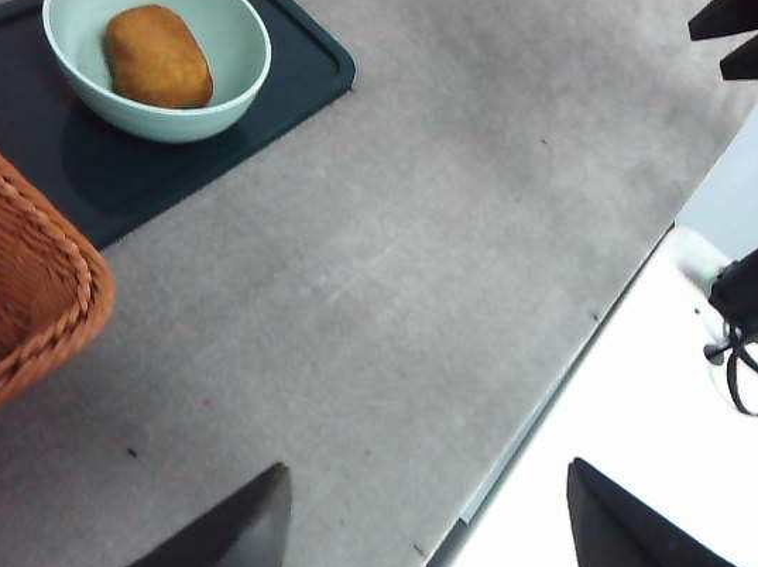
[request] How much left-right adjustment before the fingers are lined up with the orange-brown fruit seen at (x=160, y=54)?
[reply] left: 15.8 cm
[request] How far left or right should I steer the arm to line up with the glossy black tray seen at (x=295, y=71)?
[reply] left: 10.0 cm
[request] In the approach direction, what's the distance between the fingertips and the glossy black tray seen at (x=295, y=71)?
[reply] ~40.0 cm
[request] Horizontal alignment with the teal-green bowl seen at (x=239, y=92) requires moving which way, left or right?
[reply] left
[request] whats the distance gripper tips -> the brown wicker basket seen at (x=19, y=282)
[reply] ~28.1 cm
